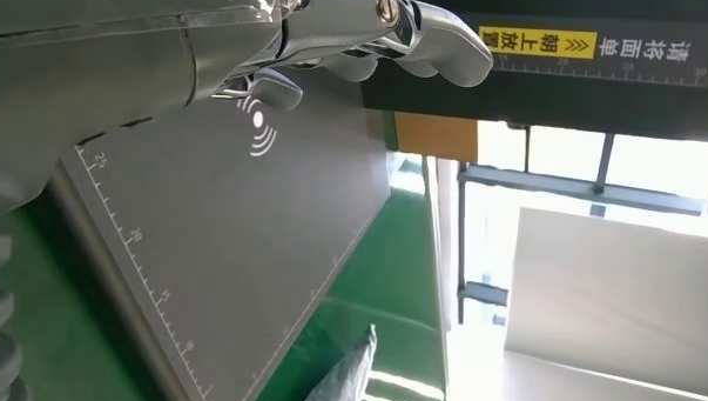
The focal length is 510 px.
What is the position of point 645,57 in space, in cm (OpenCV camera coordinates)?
(20.4, -10.1, 35.0)

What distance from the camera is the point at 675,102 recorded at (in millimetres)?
358

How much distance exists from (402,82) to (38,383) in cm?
34.3

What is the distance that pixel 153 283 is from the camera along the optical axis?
11.03 inches

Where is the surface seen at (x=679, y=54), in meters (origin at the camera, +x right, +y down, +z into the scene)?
(0.222, -0.100, 0.341)

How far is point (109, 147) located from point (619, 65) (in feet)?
1.109

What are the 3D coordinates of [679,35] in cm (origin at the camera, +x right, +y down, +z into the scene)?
(21.8, -11.0, 33.4)

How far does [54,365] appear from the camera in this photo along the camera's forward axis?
0.268 m

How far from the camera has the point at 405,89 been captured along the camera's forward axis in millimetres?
453

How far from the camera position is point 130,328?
0.282m

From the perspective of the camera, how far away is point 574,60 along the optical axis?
37.3 cm

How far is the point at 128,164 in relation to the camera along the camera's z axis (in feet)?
0.823

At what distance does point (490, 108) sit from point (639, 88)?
0.366ft

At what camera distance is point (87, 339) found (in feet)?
0.929

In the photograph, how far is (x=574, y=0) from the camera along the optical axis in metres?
0.352
